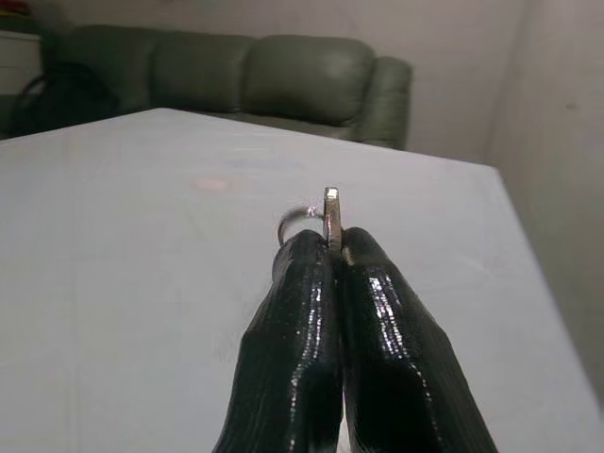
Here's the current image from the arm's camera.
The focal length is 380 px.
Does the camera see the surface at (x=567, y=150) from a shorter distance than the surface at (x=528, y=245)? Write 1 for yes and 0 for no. 0
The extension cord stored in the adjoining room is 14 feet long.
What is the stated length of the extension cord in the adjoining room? The extension cord is 14 feet long.
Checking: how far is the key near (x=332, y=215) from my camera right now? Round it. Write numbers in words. four inches
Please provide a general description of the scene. Two black gripper fingers hold a thin metal item with a ring above a white tabletop. A dark green sofa stands against a pale wall in the background. A dark object resembling a bag is visible at the left.
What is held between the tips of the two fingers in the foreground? A thin metal item with a ring.
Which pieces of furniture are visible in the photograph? A white table and a green sofa.
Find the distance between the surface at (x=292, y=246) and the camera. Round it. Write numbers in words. three inches
